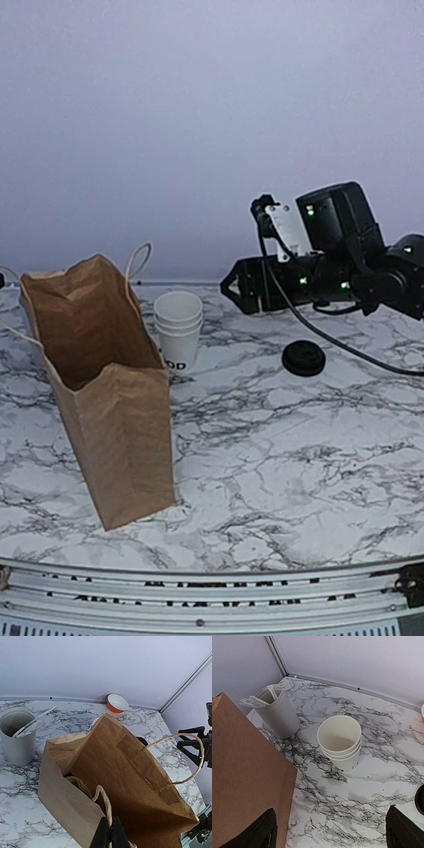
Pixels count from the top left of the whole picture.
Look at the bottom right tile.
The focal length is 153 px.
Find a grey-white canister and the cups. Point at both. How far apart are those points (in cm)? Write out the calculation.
Grey-white canister: pixel (278, 711), depth ≈ 41.3 cm
Cups: pixel (340, 742), depth ≈ 38.3 cm
Difference across the image ≈ 19.3 cm
Depth difference = 41.3 - 38.3 = 3.0 cm
Straight-line distance = √(difference across the image² + depth difference²) = √(19.3² + 3.0²) = 19.5 cm
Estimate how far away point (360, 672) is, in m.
0.517
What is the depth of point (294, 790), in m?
0.402
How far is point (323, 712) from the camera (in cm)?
53.5
